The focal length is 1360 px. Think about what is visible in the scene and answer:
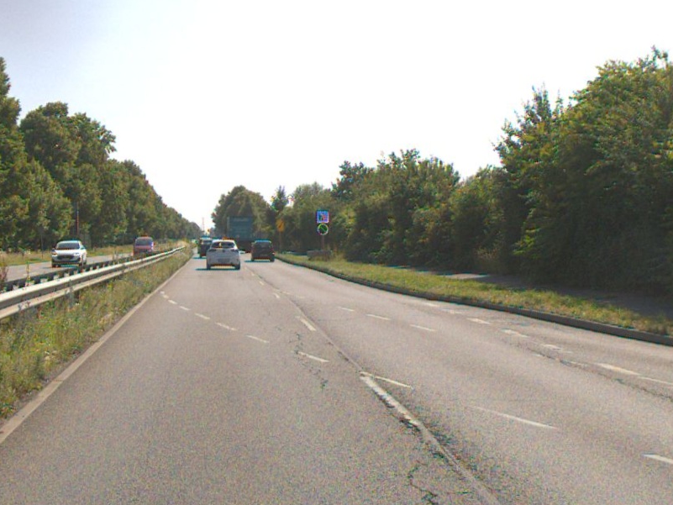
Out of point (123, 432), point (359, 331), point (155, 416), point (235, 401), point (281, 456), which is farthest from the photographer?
point (359, 331)

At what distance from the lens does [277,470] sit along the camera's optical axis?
9.09 m

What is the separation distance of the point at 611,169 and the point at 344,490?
101 ft

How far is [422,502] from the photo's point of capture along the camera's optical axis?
26.8ft

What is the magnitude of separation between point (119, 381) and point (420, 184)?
60342 mm

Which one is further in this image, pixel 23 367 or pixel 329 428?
pixel 23 367

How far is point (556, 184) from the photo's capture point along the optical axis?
42412mm

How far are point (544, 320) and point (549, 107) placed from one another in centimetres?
2277

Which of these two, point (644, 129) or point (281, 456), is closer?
point (281, 456)

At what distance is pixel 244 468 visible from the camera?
9143 mm

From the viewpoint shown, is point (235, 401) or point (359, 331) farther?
point (359, 331)

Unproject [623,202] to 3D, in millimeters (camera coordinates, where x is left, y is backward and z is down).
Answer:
(-7662, -36958, -1303)

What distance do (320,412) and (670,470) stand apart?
3.66 metres

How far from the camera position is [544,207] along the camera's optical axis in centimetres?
4296

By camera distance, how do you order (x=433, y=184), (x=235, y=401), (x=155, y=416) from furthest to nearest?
(x=433, y=184)
(x=235, y=401)
(x=155, y=416)

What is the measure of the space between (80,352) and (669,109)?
67.8 ft

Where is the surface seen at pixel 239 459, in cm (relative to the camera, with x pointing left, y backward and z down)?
(69, -961, 140)

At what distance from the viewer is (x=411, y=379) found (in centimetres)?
1541

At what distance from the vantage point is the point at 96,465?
29.9 ft

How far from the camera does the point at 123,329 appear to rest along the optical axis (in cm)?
2259

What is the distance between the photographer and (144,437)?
1040 cm

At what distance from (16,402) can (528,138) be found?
32086 millimetres

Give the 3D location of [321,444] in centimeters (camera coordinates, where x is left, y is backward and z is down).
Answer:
(12, -1032, 139)
